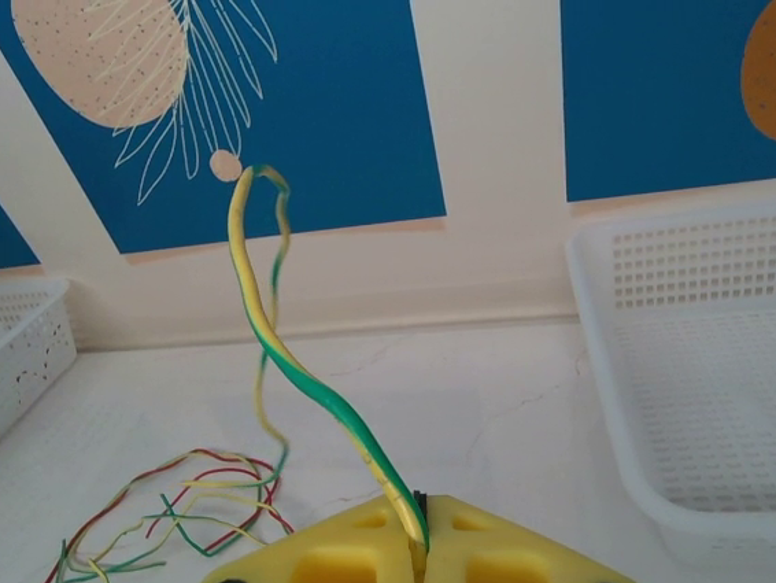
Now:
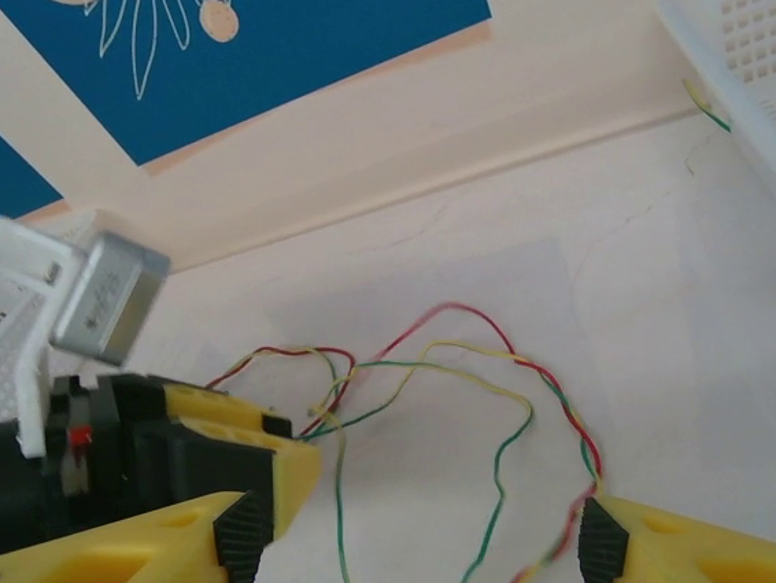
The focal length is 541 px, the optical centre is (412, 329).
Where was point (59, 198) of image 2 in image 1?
[36, 262]
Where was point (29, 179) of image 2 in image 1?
[13, 242]
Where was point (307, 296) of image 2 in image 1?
[250, 405]
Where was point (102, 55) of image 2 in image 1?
[116, 167]
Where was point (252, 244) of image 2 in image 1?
[208, 338]
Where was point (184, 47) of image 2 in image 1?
[190, 177]
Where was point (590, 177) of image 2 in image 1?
[503, 354]
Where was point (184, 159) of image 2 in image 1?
[164, 258]
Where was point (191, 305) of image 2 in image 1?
[139, 387]
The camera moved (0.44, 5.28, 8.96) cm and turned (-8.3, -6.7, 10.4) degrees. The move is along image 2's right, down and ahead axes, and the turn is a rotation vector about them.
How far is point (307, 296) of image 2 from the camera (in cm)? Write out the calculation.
In image 1: (250, 405)
Lens distortion: small
With the camera's turn undone = (250, 405) rotated by (8.3, 6.7, -10.4) degrees = (327, 347)
Parallax in y = 347 - 296 = 51 px
Pixels from centre = 347 - 329 = 18 px
Depth = (focal length × move down - pixels from centre × move ahead) / parallax = (541 × 5.28 - 18 × 8.96) / 51 = (2856.48 - 161.28) / 51 = 2695.2 / 51 = 52.8 cm
